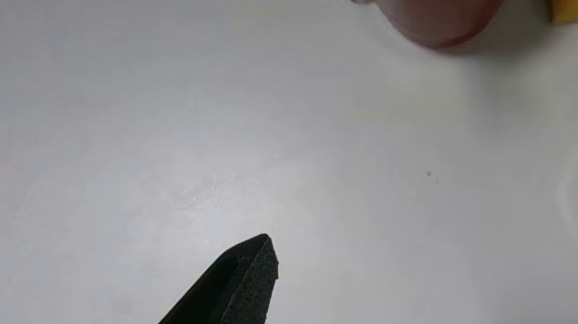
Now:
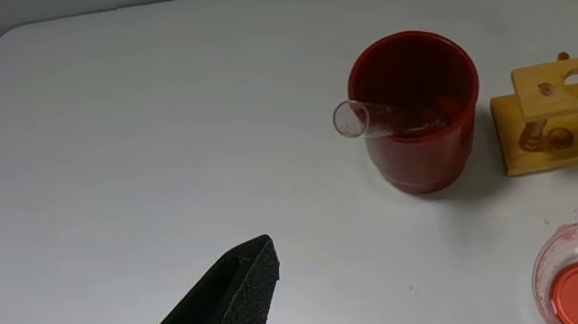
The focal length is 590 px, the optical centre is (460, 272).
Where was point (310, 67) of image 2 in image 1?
out of view
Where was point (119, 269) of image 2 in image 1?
[62, 146]
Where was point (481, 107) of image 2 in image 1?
out of view
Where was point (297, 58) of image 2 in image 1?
out of view
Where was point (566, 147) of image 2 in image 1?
out of view
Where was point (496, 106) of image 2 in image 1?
out of view
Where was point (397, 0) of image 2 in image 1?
out of view
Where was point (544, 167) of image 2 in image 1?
out of view
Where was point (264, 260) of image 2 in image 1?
on the gripper
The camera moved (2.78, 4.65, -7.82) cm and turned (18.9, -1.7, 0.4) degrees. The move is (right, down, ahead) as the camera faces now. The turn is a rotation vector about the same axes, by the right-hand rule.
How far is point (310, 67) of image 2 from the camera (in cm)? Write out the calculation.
Same point in image 1: out of view, so can't triangulate
Depth ≈ 48.3 cm
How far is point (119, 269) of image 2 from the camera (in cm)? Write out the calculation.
Same point in image 1: (62, 146)
Lens distortion: small
Without the rotation = (62, 146) rotated by (-18.9, 1.7, -0.4) degrees = (92, 346)
Disparity in y = 346 - 269 = 77 px
Pixels from centre = 346 - 272 = 74 px
Depth = (focal length · move down - pixels from centre · move ahead) / disparity = (590 · 4.65 - 74 · (-7.82)) / 77 = (2743.5 - (-578.68)) / 77 = 3322.18 / 77 = 43.1 cm
